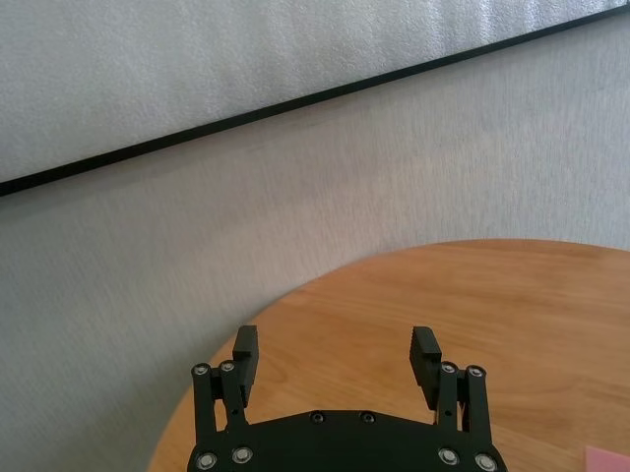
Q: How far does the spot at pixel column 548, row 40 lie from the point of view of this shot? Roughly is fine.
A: approximately 62 cm
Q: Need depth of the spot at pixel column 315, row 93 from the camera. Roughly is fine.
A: approximately 46 cm
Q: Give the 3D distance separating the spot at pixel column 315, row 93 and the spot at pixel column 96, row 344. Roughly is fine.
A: approximately 40 cm
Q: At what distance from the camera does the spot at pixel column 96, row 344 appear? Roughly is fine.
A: approximately 46 cm
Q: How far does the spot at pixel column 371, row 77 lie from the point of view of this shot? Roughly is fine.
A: approximately 48 cm
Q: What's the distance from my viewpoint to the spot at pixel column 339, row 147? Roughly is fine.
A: approximately 52 cm
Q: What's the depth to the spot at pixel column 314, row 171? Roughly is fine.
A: approximately 52 cm
